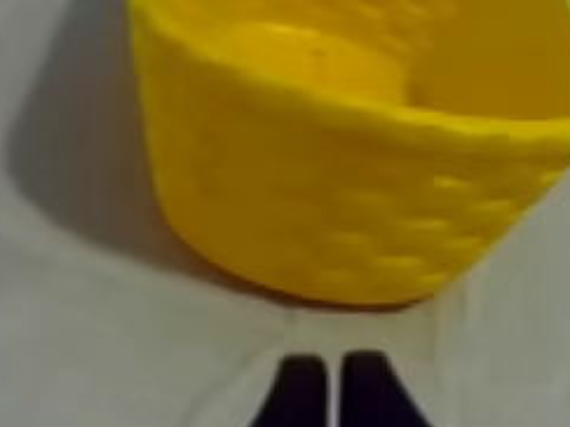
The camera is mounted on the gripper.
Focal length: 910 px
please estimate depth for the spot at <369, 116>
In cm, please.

30.0 cm

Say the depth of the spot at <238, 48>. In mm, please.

505 mm

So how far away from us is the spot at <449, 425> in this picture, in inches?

14.3 in

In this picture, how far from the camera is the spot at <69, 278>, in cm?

37.5 cm

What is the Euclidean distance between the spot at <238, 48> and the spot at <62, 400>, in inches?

9.7 in

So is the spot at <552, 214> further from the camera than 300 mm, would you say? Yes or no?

yes

